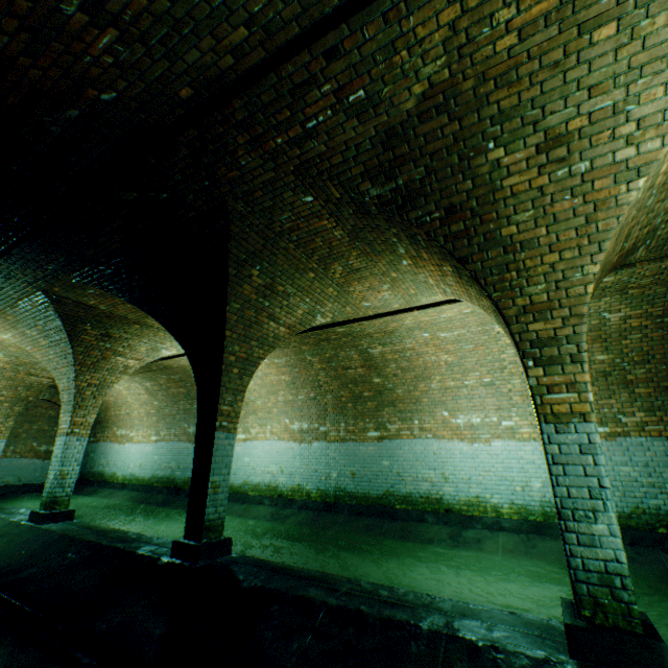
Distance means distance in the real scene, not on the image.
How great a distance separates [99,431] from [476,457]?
17053 mm

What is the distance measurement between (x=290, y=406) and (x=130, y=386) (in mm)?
7942

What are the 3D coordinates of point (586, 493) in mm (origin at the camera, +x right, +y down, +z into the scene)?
(2230, 1408, 2955)

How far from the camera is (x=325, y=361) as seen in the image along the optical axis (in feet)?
31.7

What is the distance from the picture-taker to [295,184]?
3.79 meters

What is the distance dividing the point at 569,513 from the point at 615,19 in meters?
3.83

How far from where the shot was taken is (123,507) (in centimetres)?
1163

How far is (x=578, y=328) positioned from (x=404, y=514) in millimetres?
6704

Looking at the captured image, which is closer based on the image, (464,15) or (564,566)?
(464,15)

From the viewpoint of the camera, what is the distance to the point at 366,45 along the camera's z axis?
7.85ft

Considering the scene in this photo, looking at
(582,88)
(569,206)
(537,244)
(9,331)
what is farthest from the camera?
(9,331)

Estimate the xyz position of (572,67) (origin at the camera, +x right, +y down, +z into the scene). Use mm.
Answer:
(1816, -2030, 2543)

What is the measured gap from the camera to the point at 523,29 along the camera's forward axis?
229 centimetres

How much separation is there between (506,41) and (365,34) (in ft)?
3.28

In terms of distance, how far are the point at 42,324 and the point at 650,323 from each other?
41.2 feet

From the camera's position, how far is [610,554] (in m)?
2.77

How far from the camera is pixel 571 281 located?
3.28 metres

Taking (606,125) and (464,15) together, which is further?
(606,125)

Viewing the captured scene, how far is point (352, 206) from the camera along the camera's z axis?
3967 mm

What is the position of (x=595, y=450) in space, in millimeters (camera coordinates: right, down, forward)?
(2350, 1046, 3002)

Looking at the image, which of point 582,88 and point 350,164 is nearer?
point 582,88

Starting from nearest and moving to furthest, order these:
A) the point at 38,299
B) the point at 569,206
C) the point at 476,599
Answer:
the point at 569,206
the point at 476,599
the point at 38,299

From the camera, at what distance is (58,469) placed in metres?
7.61
